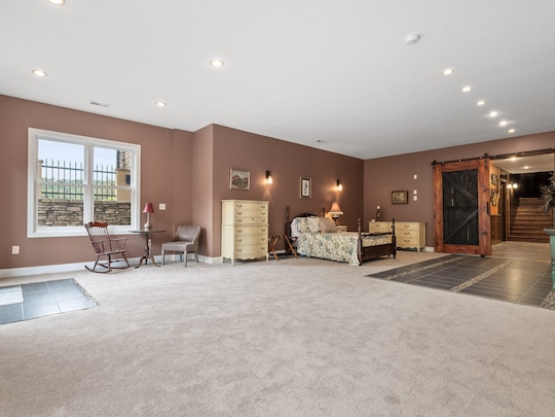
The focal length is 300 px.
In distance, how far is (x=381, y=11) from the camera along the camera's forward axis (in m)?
2.82

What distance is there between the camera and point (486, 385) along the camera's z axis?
6.02 ft

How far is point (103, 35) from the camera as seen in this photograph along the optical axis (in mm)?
3133

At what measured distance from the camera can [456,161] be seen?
8059 millimetres

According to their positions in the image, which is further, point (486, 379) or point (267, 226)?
point (267, 226)

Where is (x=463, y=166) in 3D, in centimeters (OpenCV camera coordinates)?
(470, -107, 793)

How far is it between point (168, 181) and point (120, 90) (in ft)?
7.39

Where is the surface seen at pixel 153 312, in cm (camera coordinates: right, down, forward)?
(-127, 106, 304)

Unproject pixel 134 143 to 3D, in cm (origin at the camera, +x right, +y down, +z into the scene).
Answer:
(-288, -130, 597)

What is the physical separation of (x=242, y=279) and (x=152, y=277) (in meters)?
1.42

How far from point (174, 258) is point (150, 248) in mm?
558

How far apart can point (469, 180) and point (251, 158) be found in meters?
5.51

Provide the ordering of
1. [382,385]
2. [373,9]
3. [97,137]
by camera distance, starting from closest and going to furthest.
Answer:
[382,385] < [373,9] < [97,137]

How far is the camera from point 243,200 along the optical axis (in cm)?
637

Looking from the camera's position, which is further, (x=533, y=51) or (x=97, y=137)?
(x=97, y=137)

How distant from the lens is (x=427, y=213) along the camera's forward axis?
8589mm

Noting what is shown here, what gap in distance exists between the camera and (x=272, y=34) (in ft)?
10.4

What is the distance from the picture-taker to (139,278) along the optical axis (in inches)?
182

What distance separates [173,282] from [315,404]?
10.7 ft

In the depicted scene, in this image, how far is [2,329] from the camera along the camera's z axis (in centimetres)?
255

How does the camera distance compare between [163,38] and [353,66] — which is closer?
[163,38]

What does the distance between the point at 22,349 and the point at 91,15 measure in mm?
2949

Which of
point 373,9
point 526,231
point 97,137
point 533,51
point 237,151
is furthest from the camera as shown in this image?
point 526,231
